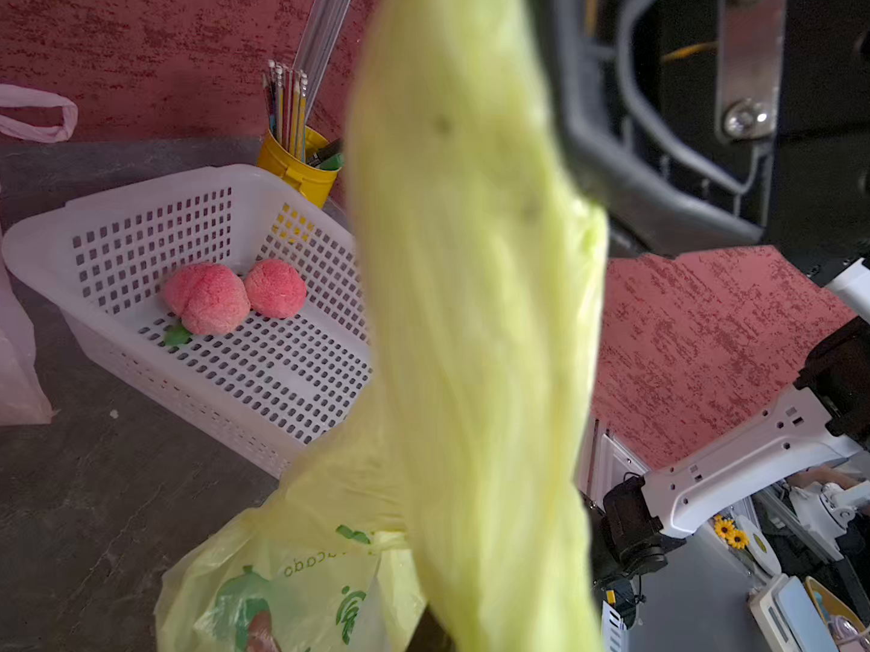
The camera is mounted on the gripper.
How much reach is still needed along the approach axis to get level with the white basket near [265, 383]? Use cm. Still 29.9 centimeters.
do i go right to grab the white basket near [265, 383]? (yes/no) No.
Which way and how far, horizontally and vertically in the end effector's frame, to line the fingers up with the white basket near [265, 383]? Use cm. Move the gripper 23.6 centimeters to the left and 12.3 centimeters down.
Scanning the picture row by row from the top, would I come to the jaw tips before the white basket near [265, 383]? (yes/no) No.
